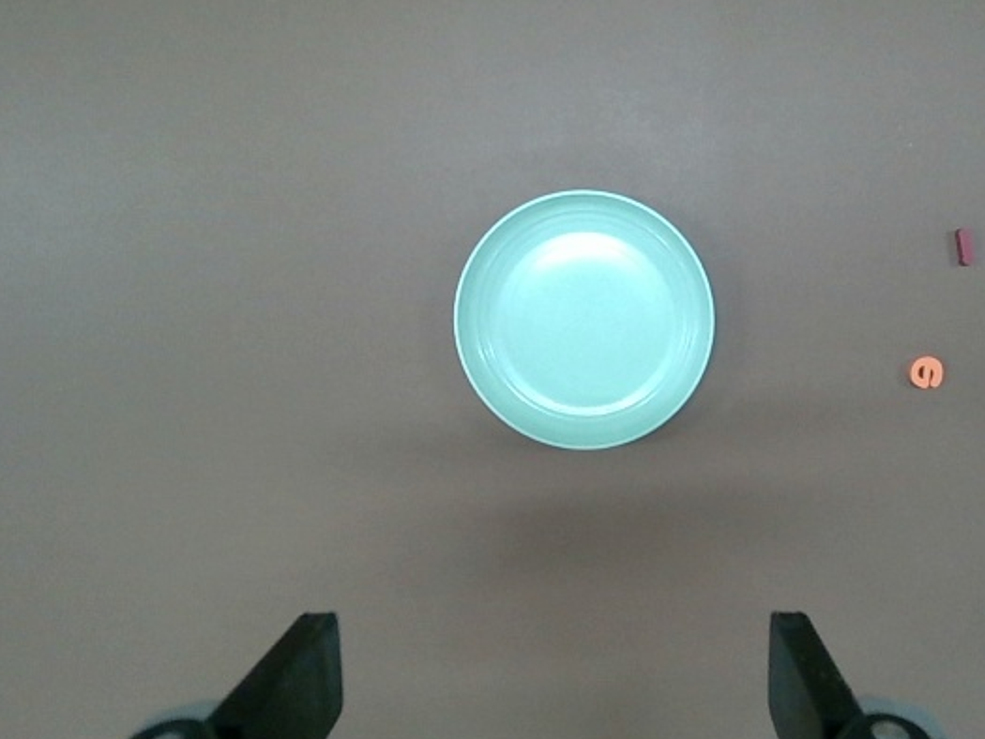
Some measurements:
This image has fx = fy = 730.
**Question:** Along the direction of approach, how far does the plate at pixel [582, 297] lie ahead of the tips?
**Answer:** Approx. 42cm.

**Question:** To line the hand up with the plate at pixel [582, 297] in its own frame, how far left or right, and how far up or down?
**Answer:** Left by 1cm / up by 7cm.

